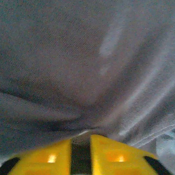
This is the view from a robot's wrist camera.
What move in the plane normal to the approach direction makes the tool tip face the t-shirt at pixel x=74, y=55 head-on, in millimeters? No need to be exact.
left: 3 millimetres, up: 53 millimetres

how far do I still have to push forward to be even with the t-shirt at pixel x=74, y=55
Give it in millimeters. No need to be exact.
13 millimetres

